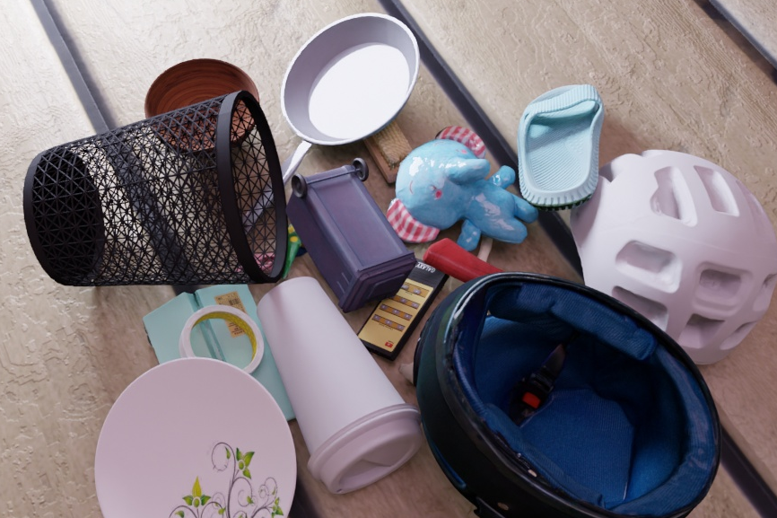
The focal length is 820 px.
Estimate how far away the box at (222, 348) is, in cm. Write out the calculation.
Opposite edges: (239, 284), (287, 420)
Physical span parallel to the image plane ~ 16.6 cm
Span in the image = sqrt((287 - 239)**2 + (420 - 284)**2) = 144 px
Depth = focal length * physical span / span in the image = 820 * 16.6 / 144 = 94.5 cm
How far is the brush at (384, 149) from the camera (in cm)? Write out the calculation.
Opposite edges: (366, 138), (393, 183)
Physical span parallel to the image plane ~ 7.1 cm
Span in the image = sqrt((393 - 366)**2 + (183 - 138)**2) = 52 px
Depth = focal length * physical span / span in the image = 820 * 7.1 / 52 = 112.0 cm
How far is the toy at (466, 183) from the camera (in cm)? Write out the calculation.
Opposite edges: (386, 211), (538, 211)
Physical span parallel to the image plane ~ 18.6 cm
Span in the image = 538 - 386 = 152 px
Depth = focal length * physical span / span in the image = 820 * 18.6 / 152 = 100.3 cm
